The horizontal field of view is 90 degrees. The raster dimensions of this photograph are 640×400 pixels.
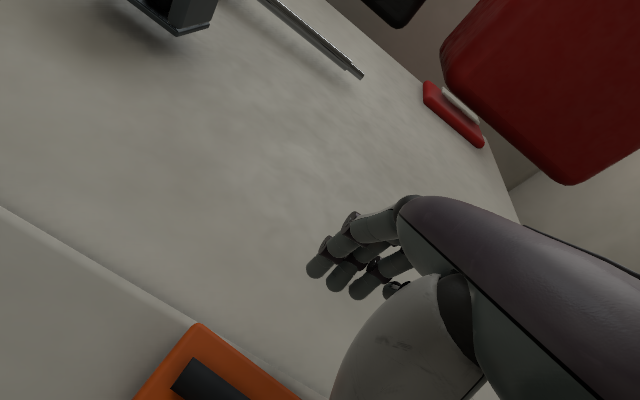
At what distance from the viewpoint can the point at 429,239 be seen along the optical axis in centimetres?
9.7

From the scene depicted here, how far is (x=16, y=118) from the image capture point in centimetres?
22.7

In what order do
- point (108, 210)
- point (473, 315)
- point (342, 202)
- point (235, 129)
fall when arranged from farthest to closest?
point (342, 202)
point (235, 129)
point (108, 210)
point (473, 315)

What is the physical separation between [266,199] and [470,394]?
26.4 cm

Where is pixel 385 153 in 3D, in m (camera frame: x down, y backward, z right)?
(-0.080, -0.552, 0.113)

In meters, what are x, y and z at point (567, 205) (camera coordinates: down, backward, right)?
(0.039, -2.255, 1.743)

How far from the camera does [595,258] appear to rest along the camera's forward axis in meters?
0.070

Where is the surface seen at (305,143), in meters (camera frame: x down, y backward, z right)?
(-0.075, -0.425, -0.019)

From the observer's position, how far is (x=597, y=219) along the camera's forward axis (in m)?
2.004

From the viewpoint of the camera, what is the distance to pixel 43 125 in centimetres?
23.5

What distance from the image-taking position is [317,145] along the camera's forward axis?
43.9cm

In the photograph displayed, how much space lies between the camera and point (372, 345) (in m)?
0.082

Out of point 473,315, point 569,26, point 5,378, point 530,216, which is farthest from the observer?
point 530,216

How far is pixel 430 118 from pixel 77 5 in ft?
2.486

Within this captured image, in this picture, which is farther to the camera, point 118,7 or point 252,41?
point 252,41

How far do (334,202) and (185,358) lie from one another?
25.2cm

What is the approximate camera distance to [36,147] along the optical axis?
223 millimetres

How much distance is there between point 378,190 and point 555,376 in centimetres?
41.3

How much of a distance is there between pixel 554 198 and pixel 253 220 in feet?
9.088

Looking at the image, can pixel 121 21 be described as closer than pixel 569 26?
Yes

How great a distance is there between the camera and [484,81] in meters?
1.148

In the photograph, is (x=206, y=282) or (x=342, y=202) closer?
(x=206, y=282)

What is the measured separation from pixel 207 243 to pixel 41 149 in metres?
0.130
